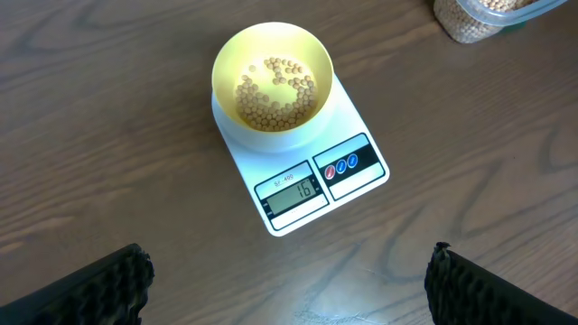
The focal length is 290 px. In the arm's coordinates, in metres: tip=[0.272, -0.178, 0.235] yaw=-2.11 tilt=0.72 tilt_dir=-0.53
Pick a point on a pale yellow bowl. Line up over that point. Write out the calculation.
Pale yellow bowl: pixel (277, 40)
Going straight down, the gripper lands at: (290, 248)
Offset right in the picture ≈ -0.016 m
Offset up in the picture ≈ 0.215 m
Picture right, in the arm's axes = (cos(yaw), sin(yaw)) = (cos(-2.11), sin(-2.11)) = (-0.513, -0.858)
Picture up, in the arm's axes = (-sin(yaw), cos(yaw)) = (0.858, -0.513)
Move = offset right × picture right + offset up × picture up = -0.016 × (-0.513, -0.858) + 0.215 × (0.858, -0.513) = (0.193, -0.097) m
Goal = tip + move = (0.272, -0.178) + (0.193, -0.097) = (0.465, -0.275) m
Distance to move = √(0.193² + (-0.097)²) = 0.216 m
Lined up already (within 0.02 m)? 0.216 ≥ 0.02, so no
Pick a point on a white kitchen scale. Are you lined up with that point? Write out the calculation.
White kitchen scale: pixel (305, 180)
Going straight down, the gripper lands at: (290, 248)
Offset right in the picture ≈ 0.016 m
Offset up in the picture ≈ 0.075 m
Picture right, in the arm's axes = (cos(yaw), sin(yaw)) = (cos(-2.11), sin(-2.11)) = (-0.513, -0.858)
Picture up, in the arm's axes = (-sin(yaw), cos(yaw)) = (0.858, -0.513)
Move = offset right × picture right + offset up × picture up = 0.016 × (-0.513, -0.858) + 0.075 × (0.858, -0.513) = (0.056, -0.052) m
Goal = tip + move = (0.272, -0.178) + (0.056, -0.052) = (0.328, -0.230) m
Distance to move = √(0.056² + (-0.052)²) = 0.076 m
Lined up (within 0.02 m)? 0.076 ≥ 0.02, so no
